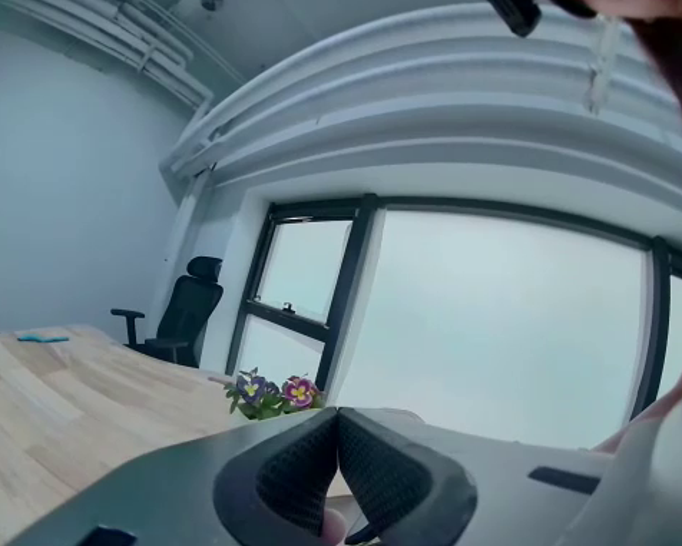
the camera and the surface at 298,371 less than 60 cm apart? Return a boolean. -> false
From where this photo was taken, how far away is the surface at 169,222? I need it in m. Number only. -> 1.945
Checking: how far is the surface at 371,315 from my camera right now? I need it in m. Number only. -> 1.239
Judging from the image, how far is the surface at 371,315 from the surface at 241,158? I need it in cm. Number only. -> 161.8
